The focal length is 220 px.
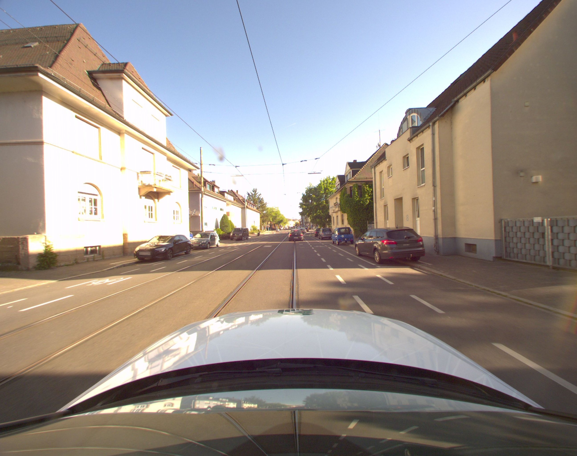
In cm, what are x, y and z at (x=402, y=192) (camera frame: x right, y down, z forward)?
(703, -218, 1382)

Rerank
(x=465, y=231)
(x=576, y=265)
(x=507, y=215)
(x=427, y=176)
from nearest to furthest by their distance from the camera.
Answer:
(x=576, y=265) < (x=507, y=215) < (x=465, y=231) < (x=427, y=176)

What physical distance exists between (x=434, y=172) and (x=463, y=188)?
149 centimetres

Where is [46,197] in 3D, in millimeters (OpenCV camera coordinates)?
(-11291, -1320, 9924)

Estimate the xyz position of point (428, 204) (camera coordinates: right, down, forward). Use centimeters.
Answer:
(704, -114, 1118)

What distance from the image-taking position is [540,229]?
6829 mm

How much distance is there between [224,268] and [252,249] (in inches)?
313

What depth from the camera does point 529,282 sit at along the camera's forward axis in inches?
211

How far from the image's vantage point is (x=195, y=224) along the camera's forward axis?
30369 millimetres

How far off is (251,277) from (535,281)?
7.51 meters

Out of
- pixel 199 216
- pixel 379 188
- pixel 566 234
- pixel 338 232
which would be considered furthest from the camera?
pixel 199 216

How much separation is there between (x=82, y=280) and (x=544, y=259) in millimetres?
15598

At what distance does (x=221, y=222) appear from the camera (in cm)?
3609

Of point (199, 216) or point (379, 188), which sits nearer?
point (379, 188)

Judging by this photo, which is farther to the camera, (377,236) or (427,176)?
(427,176)

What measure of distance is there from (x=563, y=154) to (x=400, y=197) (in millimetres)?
6921

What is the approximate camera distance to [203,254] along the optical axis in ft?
47.9

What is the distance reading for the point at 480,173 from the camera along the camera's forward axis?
8.74m

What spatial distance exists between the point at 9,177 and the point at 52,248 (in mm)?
3761

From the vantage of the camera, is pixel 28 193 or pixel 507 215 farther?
pixel 28 193

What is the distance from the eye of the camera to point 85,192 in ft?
39.4

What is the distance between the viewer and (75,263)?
1102 centimetres

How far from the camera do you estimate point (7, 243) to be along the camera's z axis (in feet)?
32.4
